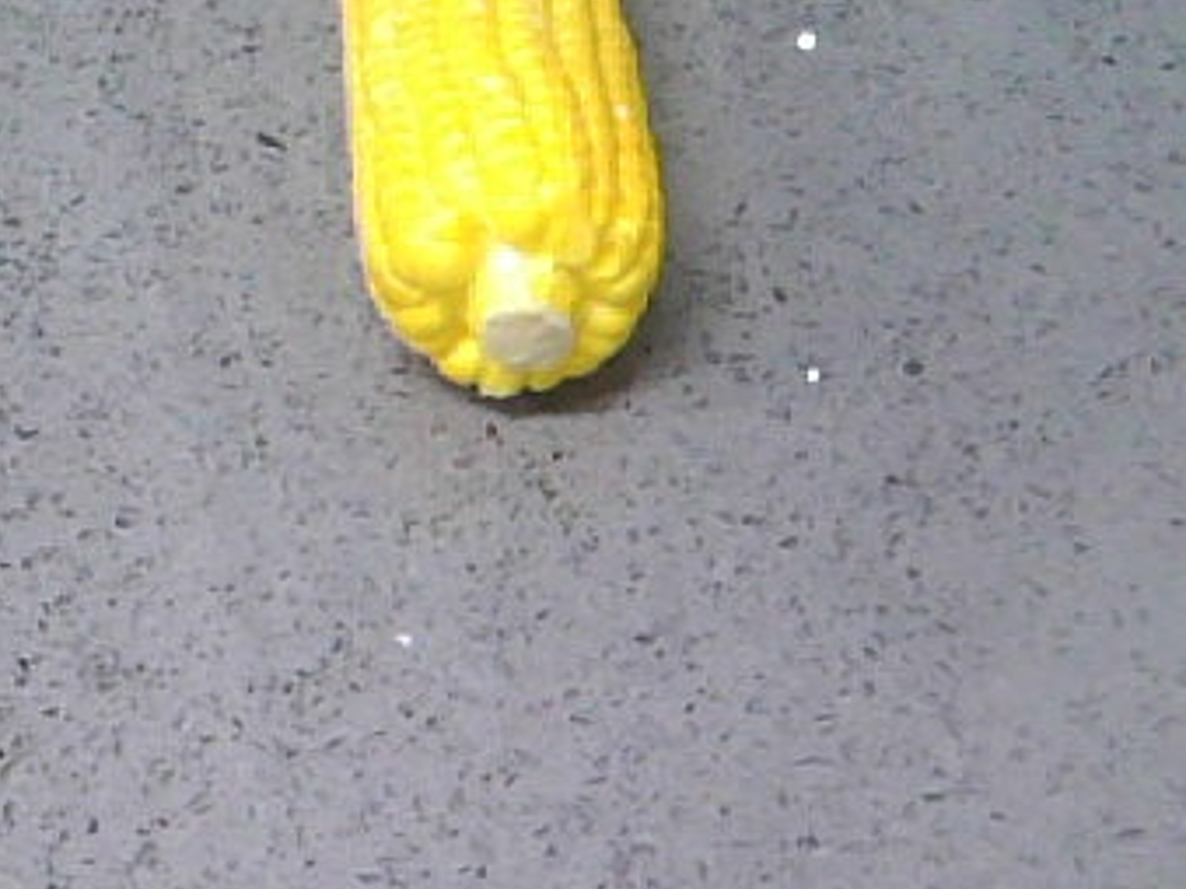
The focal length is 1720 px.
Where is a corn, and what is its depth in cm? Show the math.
Pixel: (505, 148)
Endpoints: (349, 129), (646, 111)
Span in the image = √((646 - 349)² + (129 - 111)²) = 298 px
Real span ≈ 4.8 cm
Depth = focal length × real span / span in the image = 1720 × 4.8 / 298 = 27.7 cm
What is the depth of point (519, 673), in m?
0.27
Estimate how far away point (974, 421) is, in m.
0.29
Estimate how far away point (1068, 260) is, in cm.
31.1
